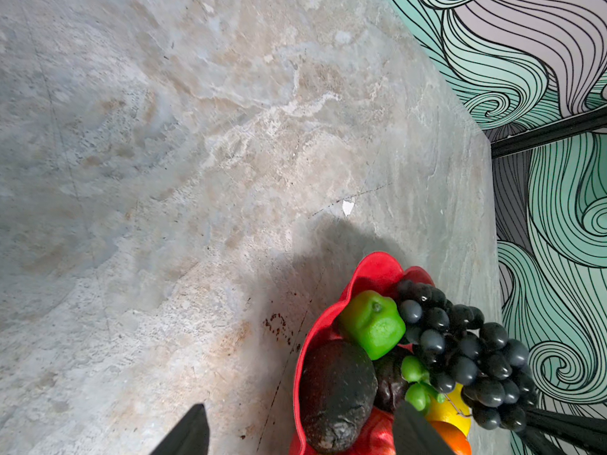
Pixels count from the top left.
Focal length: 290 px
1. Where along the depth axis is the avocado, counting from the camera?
About 7.1 in from the camera.
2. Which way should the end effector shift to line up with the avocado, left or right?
That's right.
